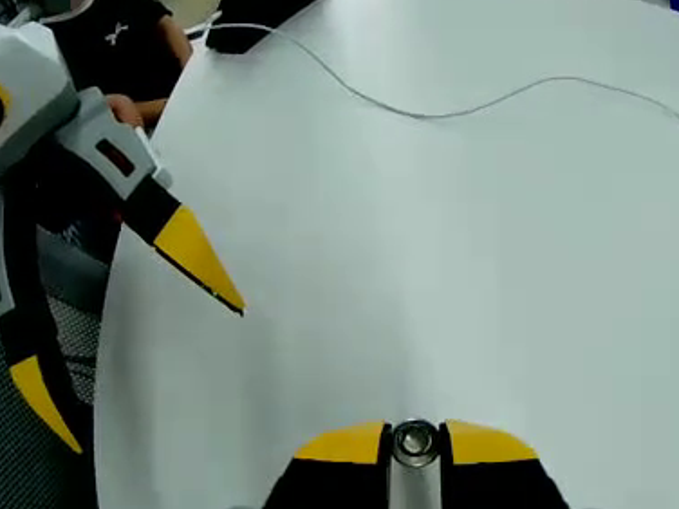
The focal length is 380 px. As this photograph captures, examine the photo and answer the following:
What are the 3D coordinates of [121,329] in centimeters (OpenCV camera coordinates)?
(-16.4, 5.5, 24.7)

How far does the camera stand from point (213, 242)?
27.2 cm

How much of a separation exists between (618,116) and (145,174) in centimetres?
40.2

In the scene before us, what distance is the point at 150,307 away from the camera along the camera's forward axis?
252mm

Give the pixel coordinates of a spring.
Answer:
(414,441)

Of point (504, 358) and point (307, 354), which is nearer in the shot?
point (504, 358)

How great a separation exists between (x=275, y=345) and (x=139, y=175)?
12.7cm

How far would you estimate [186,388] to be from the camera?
0.219m

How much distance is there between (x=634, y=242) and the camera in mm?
220

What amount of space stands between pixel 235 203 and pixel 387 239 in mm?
123

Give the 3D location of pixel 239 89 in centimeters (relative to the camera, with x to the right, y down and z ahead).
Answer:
(-11.4, -17.3, 37.4)

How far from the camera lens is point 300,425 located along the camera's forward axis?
0.655 ft

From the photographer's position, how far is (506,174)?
0.267 meters

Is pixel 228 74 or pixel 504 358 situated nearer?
pixel 504 358

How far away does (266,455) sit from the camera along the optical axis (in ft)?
0.633

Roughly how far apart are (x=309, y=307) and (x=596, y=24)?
1.869ft

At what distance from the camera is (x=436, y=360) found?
0.678 feet

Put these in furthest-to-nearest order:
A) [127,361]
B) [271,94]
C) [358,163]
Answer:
[271,94] → [358,163] → [127,361]
